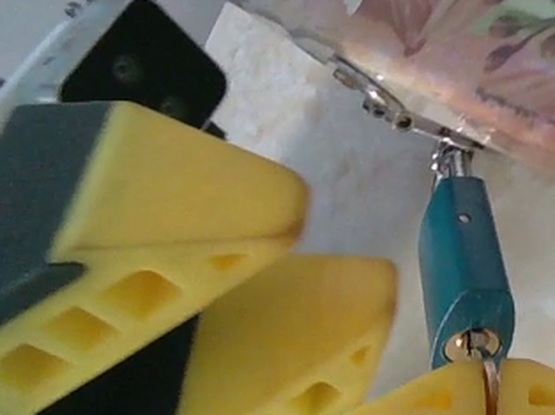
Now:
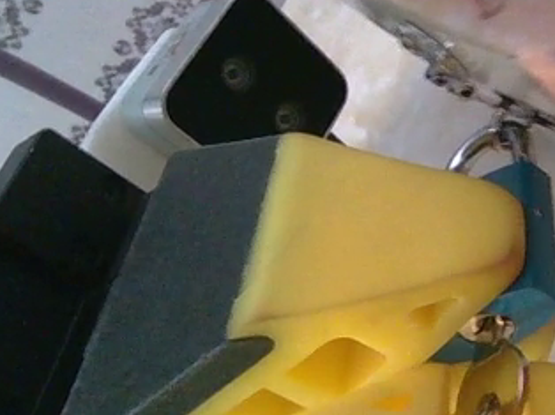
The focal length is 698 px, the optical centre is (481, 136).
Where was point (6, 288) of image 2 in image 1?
out of view
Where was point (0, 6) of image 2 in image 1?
out of view
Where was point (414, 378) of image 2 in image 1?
moved
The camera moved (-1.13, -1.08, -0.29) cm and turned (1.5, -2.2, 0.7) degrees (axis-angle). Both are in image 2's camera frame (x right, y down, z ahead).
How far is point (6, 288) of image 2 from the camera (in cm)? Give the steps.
Match in image 1: out of view, so can't triangulate
Depth by eye ≈ 11.4 cm
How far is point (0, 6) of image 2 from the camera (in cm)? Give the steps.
Match in image 1: out of view, so can't triangulate
Depth by eye ≈ 57.9 cm
